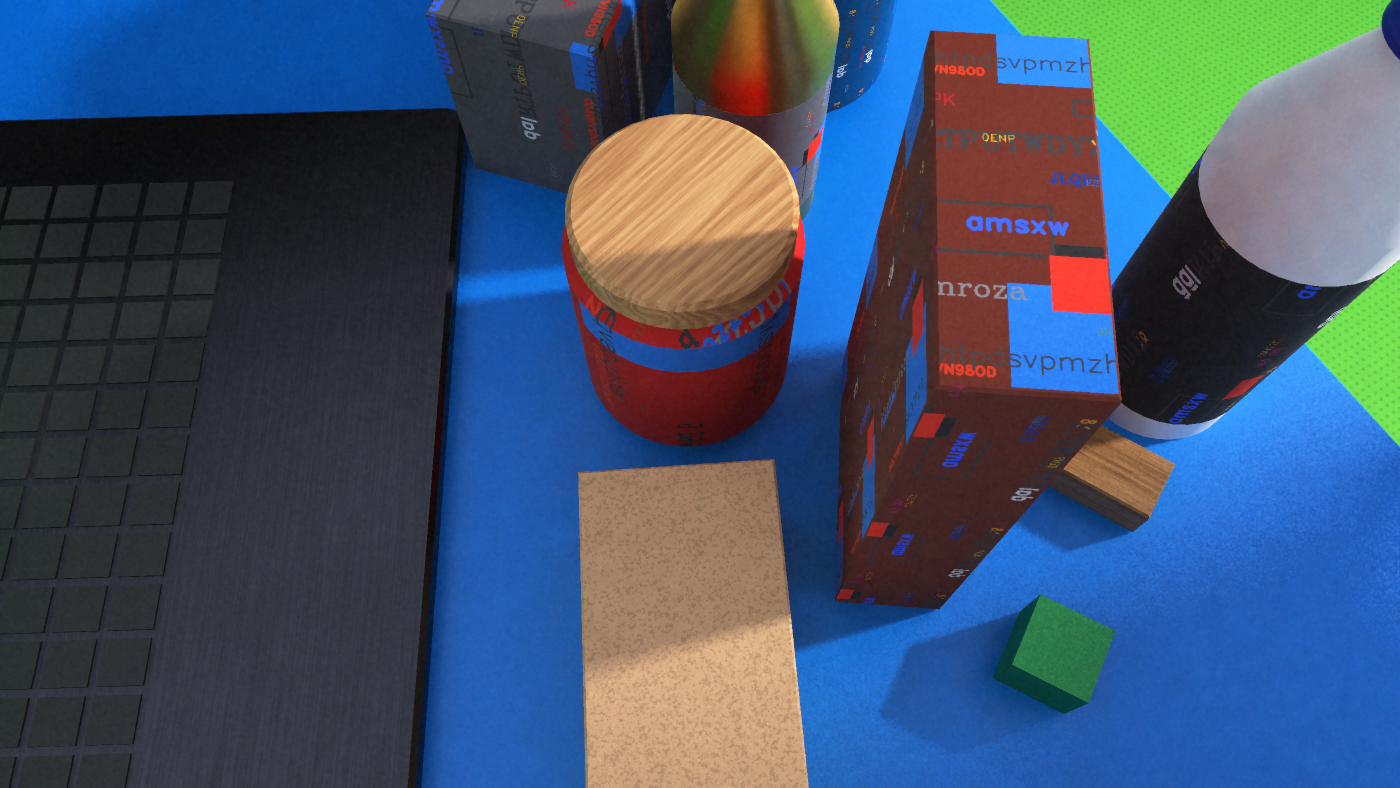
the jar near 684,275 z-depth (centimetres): 31.6
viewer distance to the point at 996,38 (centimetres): 25.2
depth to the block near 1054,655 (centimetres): 35.1
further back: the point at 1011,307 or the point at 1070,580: point at 1070,580
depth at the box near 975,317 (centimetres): 22.1
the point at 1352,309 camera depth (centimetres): 137.0
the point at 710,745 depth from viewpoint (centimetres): 30.5
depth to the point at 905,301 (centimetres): 26.4
